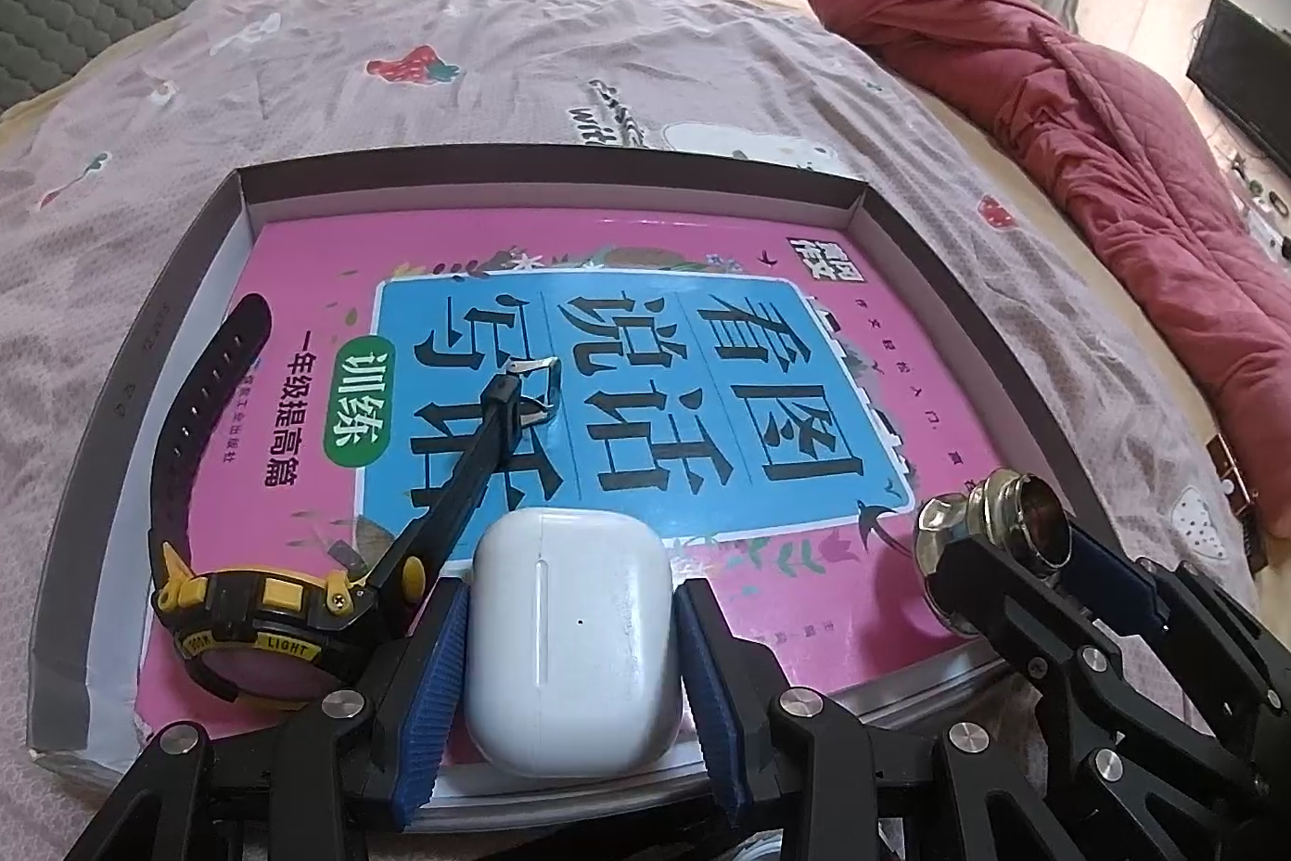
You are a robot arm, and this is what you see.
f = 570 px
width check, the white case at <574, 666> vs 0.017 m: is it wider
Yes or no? Yes.
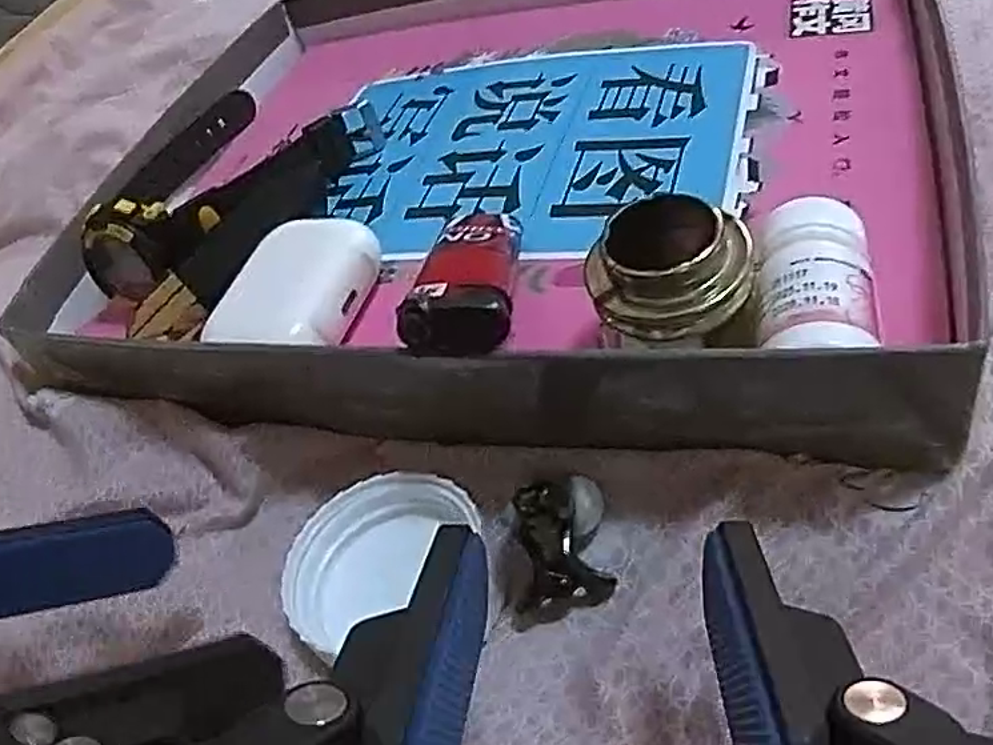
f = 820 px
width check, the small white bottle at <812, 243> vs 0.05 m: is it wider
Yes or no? No.
